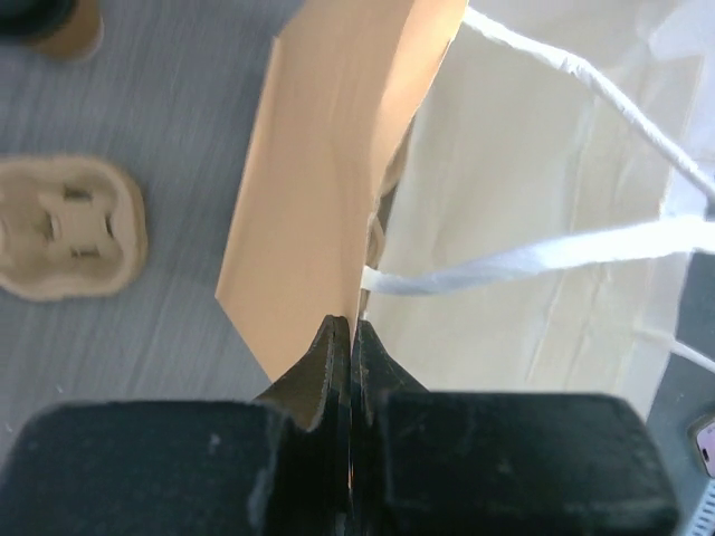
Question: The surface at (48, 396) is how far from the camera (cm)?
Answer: 39.5 centimeters

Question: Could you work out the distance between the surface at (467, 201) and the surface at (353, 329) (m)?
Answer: 0.308 meters

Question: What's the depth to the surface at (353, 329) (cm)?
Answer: 12.8 centimeters

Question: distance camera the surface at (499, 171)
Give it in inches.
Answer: 16.3 inches

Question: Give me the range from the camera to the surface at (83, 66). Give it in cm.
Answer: 36.4 centimeters

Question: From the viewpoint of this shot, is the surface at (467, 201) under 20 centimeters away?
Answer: no

